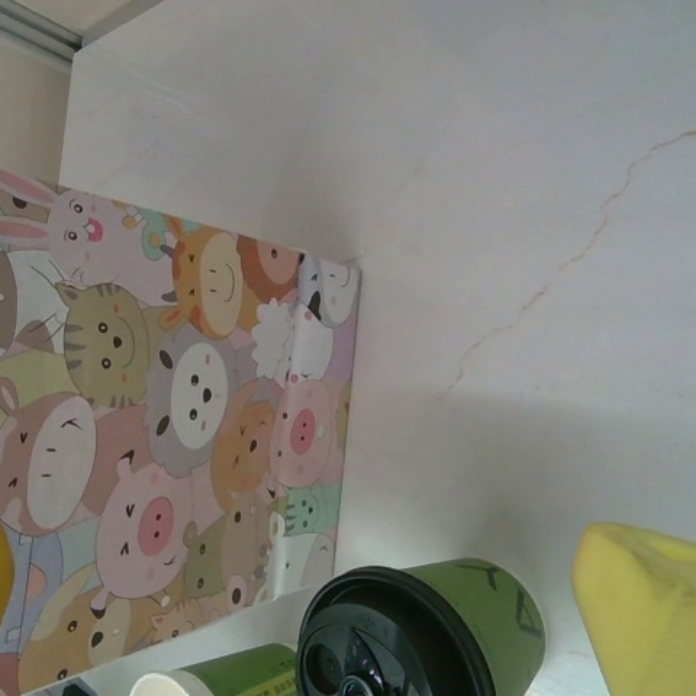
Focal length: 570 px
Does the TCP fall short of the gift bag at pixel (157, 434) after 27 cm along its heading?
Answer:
no
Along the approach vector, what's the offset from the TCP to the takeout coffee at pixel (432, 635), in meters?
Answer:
0.072 m
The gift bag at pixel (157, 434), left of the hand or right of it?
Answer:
left
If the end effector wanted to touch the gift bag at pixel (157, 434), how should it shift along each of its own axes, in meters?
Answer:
left 0.061 m; down 0.081 m; forward 0.147 m
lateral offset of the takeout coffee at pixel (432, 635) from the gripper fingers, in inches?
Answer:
right 2.1 in
